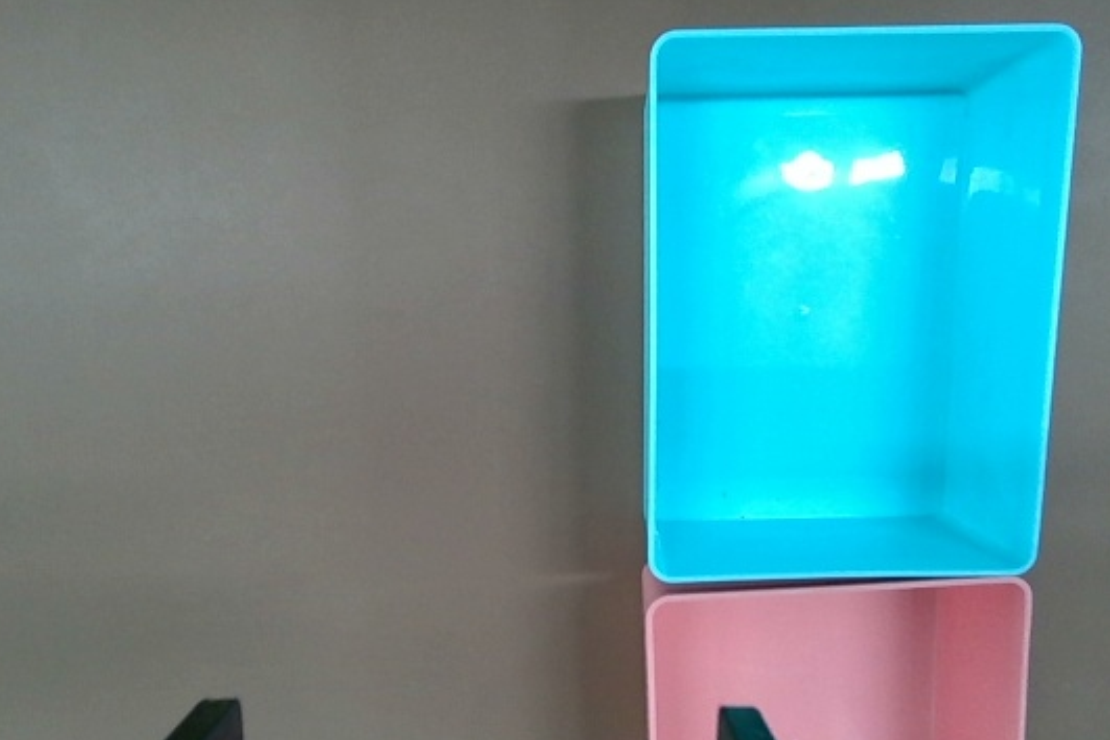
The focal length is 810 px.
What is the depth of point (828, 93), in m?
0.543
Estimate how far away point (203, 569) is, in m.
0.602
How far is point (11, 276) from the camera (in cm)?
57.1
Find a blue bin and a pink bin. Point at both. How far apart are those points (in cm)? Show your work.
Blue bin: at (858, 187), depth ≈ 55.7 cm
Pink bin: at (891, 686), depth ≈ 61.1 cm
Difference in the image plane ≈ 36.6 cm
Depth difference = 61.1 − 55.7 = 5.4 cm
Total distance = √(difference in the image plane² + depth difference²) = √(36.6² + 5.4²) = 37.0 cm
